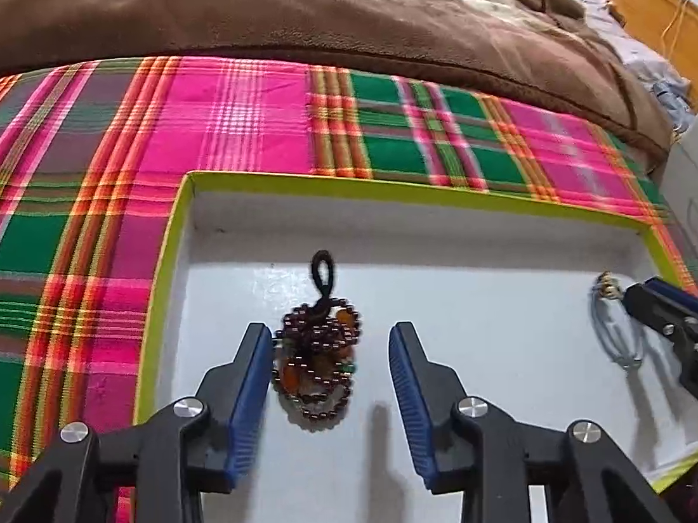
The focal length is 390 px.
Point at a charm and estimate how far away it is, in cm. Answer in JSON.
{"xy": [315, 357], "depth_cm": 12.6}
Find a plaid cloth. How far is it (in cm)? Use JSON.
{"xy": [8, 328], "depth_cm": 11.8}
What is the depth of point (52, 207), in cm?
15.9
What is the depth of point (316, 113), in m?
0.241
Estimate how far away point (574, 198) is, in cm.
24.8
